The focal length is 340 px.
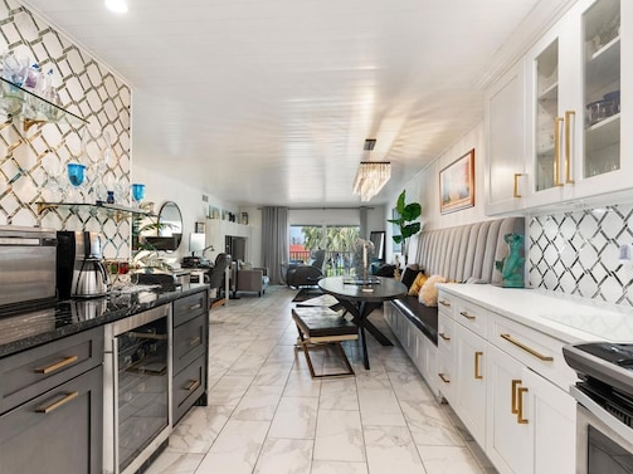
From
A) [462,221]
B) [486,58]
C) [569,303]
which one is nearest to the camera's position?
[569,303]

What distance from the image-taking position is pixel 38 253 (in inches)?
60.1

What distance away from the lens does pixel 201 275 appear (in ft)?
17.8

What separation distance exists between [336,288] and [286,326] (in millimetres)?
1757

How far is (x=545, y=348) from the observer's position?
1273 mm

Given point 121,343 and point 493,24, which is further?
point 493,24

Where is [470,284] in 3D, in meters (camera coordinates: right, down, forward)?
(1.19, 0.38, 2.67)

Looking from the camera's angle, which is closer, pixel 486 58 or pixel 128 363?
pixel 128 363

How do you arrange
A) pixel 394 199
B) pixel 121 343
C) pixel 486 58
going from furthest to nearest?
pixel 394 199
pixel 486 58
pixel 121 343

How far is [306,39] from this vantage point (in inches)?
80.3

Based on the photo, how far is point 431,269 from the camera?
185 inches

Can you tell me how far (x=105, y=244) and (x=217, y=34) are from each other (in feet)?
4.88

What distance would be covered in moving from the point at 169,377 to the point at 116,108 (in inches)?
75.1

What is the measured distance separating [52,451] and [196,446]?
988mm

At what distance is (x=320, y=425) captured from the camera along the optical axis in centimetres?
224

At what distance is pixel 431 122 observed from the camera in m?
3.44

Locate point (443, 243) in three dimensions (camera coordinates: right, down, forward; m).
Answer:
(1.59, 0.08, 4.30)

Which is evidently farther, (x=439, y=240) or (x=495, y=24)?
(x=439, y=240)

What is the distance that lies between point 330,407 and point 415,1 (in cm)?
260

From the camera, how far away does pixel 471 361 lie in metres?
1.96

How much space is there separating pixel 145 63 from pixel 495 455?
123 inches

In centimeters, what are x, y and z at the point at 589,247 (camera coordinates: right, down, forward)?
(150, 6, 190)

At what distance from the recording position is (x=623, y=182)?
4.22ft
